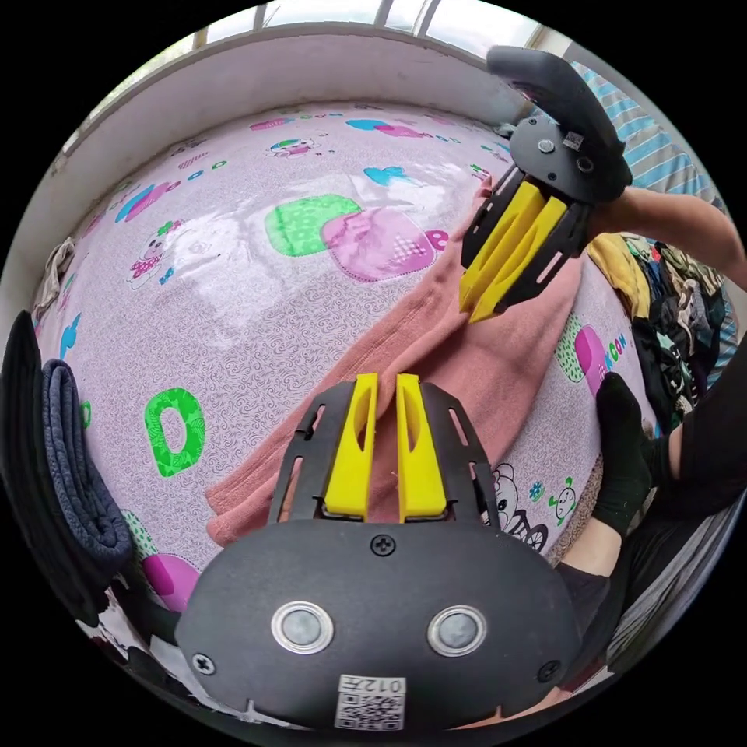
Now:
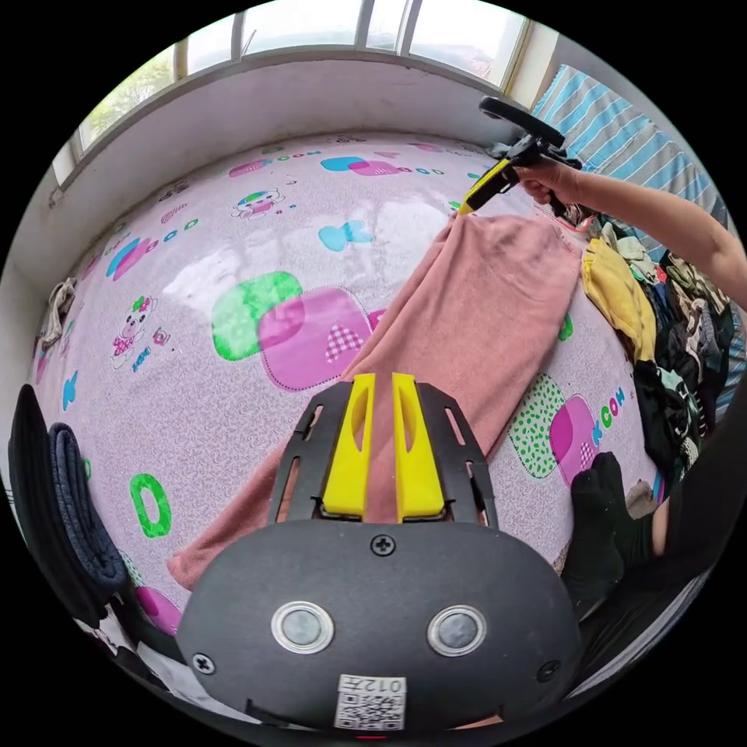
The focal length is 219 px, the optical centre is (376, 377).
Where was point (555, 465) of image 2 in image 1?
[582, 375]
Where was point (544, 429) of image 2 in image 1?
[570, 343]
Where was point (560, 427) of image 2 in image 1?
[582, 346]
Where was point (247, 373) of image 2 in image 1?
[315, 266]
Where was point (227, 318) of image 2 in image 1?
[284, 225]
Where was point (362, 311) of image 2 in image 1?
[419, 229]
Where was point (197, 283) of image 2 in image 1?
[241, 203]
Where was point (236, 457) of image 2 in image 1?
[305, 343]
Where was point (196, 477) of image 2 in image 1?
[248, 374]
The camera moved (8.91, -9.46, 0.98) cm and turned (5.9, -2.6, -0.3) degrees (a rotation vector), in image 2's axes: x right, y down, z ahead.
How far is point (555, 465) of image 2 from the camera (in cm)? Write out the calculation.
In image 1: (582, 375)
Lens distortion: too large to triangulate
Depth by eye ≈ 22.0 cm
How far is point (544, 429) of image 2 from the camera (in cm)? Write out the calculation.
In image 1: (570, 343)
Lens distortion: too large to triangulate
Depth by eye ≈ 23.5 cm
